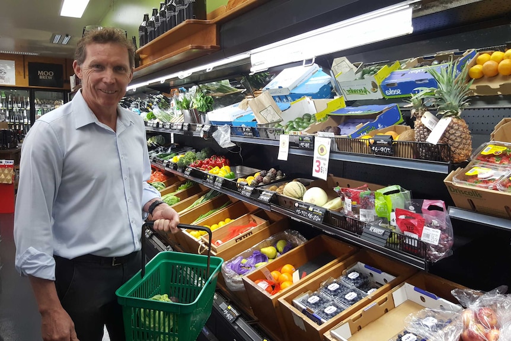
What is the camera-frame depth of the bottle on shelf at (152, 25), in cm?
371.1
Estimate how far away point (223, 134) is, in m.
2.805
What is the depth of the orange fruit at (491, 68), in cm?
147.2
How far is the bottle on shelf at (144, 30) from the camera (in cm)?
404.7
